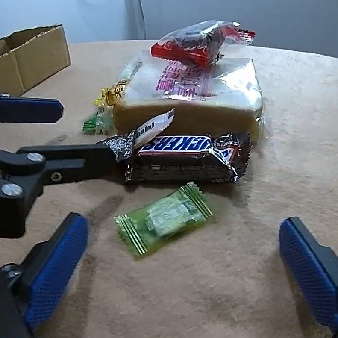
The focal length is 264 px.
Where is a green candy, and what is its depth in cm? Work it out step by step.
Pixel: (164, 218)
Edge pixels: (123, 239), (205, 200)
Apparent size = √((205 - 123)² + (239 - 200)²) = 91 px
Actual size ≈ 4.8 cm
Depth = focal length · actual size / apparent size = 264 · 4.8 / 91 = 13.9 cm
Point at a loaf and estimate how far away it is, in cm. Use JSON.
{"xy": [192, 94], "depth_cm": 17.7}
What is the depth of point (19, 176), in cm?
9.1
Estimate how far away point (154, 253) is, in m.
0.120
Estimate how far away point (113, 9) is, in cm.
70.1
